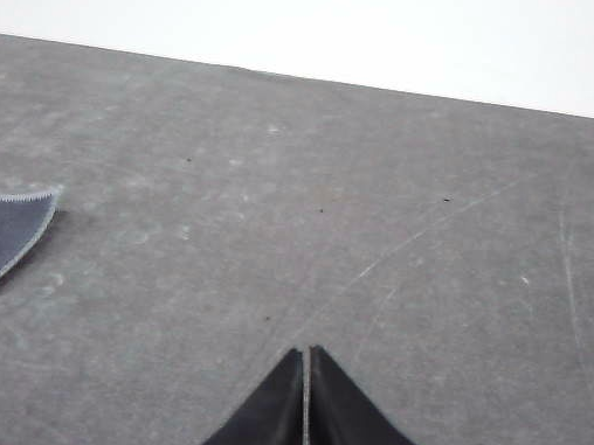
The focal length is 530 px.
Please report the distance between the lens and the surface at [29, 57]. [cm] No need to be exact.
roughly 66 cm
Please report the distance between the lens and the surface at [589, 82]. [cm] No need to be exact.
roughly 65 cm
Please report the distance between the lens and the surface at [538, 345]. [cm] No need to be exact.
roughly 30 cm
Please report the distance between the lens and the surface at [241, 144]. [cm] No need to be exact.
roughly 50 cm
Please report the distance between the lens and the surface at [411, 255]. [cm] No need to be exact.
roughly 37 cm
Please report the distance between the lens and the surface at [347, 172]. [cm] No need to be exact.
roughly 48 cm
